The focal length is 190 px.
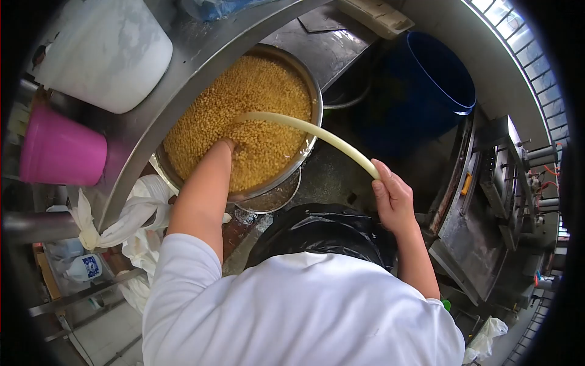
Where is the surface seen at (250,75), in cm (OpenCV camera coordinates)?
(-10.9, -32.3, 47.0)

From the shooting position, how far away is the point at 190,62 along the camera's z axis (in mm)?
161

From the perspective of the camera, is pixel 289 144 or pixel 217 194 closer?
pixel 217 194

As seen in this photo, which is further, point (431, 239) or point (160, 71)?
point (431, 239)

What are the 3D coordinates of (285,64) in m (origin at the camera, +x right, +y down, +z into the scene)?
(-0.007, -0.365, 0.475)

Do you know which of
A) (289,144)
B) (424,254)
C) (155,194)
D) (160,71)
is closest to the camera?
(160,71)

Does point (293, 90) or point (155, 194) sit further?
point (155, 194)

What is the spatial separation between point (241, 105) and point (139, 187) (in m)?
1.070

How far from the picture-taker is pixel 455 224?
601 millimetres

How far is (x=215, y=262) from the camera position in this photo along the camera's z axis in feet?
0.778

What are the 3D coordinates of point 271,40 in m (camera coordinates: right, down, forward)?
(-0.073, -0.649, 0.646)

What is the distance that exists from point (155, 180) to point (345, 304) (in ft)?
4.737

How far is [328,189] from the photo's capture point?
1423mm

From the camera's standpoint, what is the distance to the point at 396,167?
115.0 cm

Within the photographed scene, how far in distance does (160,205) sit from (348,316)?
1.450 ft

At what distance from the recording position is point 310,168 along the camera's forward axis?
144.7cm

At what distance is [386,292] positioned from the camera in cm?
20.3

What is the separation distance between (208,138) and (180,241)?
0.317m

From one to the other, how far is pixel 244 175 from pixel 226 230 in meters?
0.985

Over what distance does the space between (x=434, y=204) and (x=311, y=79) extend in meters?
0.728

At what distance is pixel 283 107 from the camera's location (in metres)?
0.472

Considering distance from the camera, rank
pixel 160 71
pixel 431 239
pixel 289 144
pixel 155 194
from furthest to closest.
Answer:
pixel 155 194
pixel 431 239
pixel 289 144
pixel 160 71

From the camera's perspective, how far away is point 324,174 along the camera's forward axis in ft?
4.697
